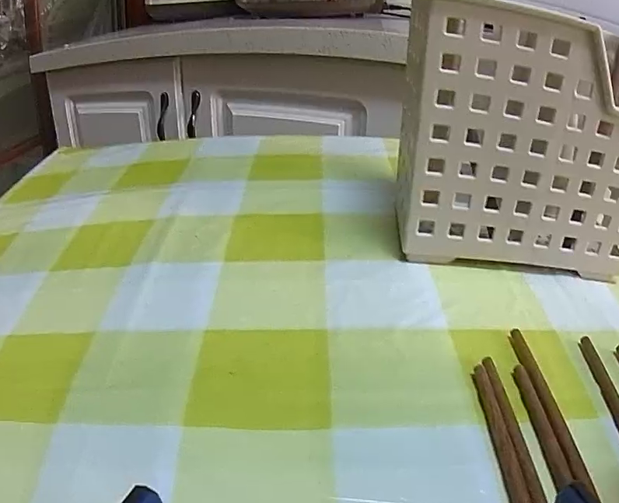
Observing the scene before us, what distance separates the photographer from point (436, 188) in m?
0.238

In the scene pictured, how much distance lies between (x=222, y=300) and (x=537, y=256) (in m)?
0.174

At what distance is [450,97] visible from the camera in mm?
215

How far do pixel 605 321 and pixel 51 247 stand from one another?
0.342 metres

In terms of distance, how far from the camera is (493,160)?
0.226 meters

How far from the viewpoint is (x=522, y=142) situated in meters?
0.218

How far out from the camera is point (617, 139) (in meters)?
0.207

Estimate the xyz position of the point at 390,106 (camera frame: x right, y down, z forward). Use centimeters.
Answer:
(10.5, -20.0, 62.9)

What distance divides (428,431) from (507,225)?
130 millimetres

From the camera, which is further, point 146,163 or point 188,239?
point 146,163

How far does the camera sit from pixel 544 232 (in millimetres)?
243

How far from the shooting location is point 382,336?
8.32 inches

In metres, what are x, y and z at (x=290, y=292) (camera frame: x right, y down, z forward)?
(-0.010, 0.020, 0.241)

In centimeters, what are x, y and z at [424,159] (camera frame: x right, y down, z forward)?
(5.5, -4.7, 23.1)

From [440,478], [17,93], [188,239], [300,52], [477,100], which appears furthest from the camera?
[17,93]

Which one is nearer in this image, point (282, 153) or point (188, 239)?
point (188, 239)

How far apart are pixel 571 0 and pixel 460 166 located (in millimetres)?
990

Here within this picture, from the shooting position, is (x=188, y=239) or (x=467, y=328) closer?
(x=467, y=328)

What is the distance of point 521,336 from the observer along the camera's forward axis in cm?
20.5

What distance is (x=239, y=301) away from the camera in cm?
23.5

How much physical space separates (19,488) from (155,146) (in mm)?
367

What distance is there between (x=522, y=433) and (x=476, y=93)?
0.153m

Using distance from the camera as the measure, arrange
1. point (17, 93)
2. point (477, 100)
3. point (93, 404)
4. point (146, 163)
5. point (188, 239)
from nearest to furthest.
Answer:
point (93, 404) → point (477, 100) → point (188, 239) → point (146, 163) → point (17, 93)
